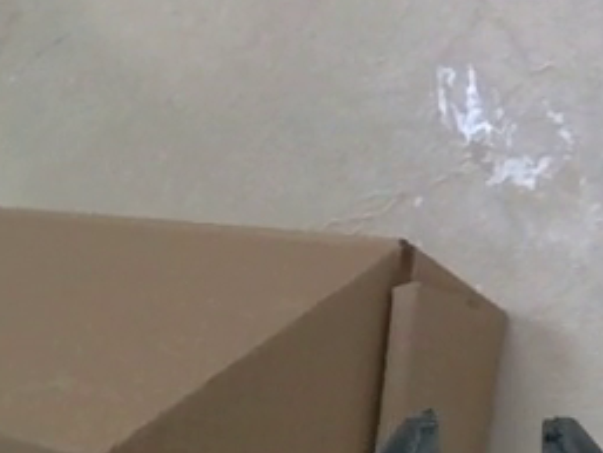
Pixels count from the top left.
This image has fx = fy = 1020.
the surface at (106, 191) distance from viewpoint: 34 centimetres
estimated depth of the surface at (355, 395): 21 centimetres
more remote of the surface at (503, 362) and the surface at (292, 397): The surface at (503, 362)
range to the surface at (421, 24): 29 centimetres
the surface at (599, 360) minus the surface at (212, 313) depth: 4 centimetres
